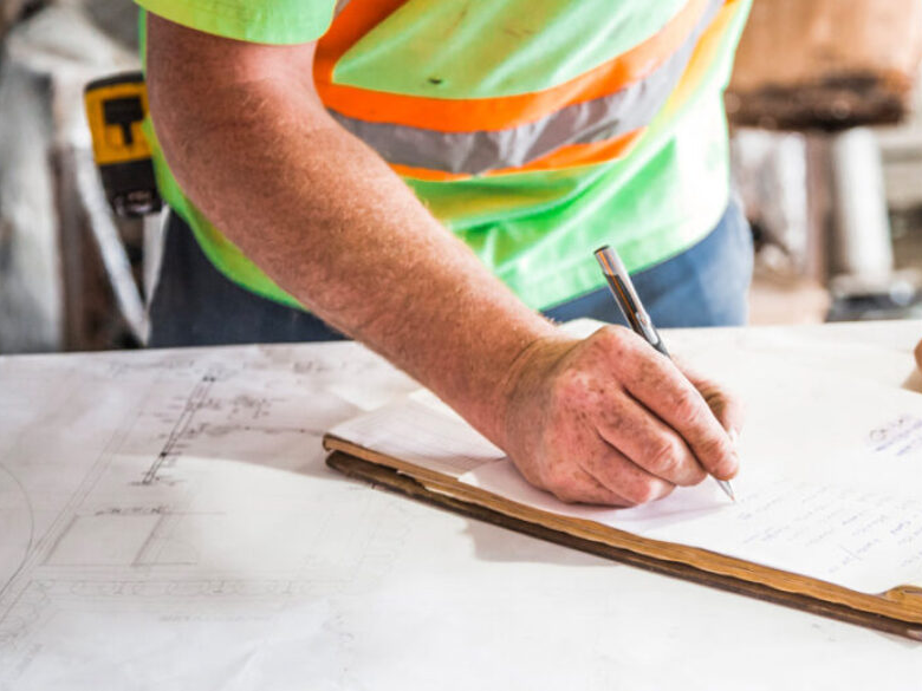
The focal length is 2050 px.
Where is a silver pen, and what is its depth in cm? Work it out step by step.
Pixel: (636, 314)
Edge pixels: (601, 248), (734, 501)
Size in the image = sqrt((734 - 601)^2 + (501 - 248)^2) = 286 px
Actual size ≈ 13.6 cm
Distance = focal length * actual size / size in the image = 2050 * 13.6 / 286 = 97.5 cm
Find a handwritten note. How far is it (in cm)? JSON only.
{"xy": [841, 475], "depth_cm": 93.7}
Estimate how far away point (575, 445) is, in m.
0.907
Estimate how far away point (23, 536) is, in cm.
94.0
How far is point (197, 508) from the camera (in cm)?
95.7
